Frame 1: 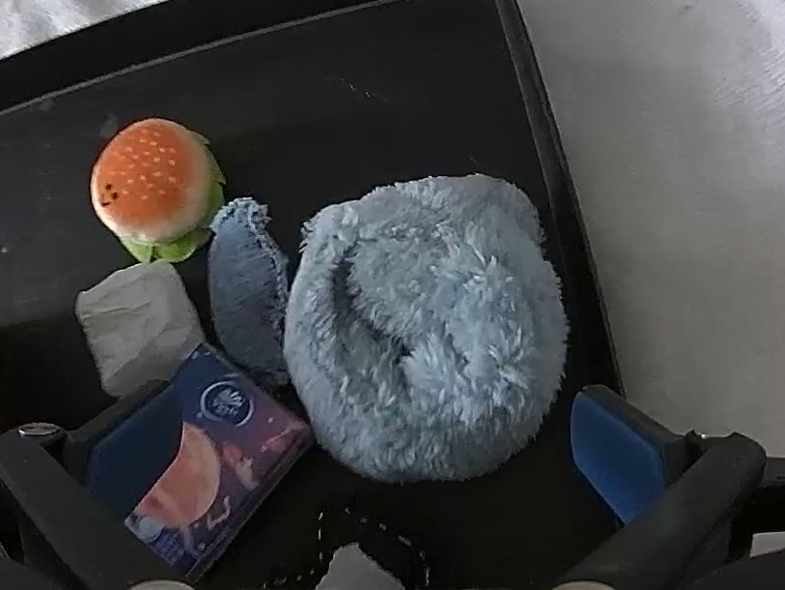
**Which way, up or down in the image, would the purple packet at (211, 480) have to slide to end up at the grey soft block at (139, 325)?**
Up.

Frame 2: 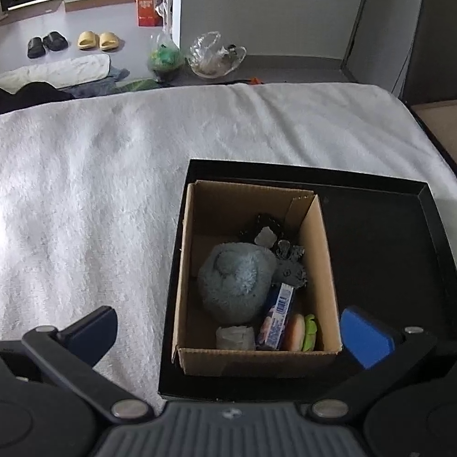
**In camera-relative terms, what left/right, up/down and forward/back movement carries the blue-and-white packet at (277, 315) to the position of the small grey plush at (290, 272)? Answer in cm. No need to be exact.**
2 cm to the right, 3 cm up, 7 cm forward.

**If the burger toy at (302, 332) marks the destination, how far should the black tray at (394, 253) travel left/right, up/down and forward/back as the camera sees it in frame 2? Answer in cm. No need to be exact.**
17 cm to the left, 7 cm down, 14 cm back.

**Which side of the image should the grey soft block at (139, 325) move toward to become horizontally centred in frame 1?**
Right.

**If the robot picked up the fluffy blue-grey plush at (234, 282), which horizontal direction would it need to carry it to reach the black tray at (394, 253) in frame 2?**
Right.

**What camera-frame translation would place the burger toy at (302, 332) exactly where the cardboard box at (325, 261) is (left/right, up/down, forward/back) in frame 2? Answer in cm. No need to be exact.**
3 cm to the right, 7 cm up, 2 cm forward.

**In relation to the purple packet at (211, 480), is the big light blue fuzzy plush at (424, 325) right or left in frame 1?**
Right.

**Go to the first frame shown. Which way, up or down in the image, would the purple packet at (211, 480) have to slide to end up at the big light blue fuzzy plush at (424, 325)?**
Up.

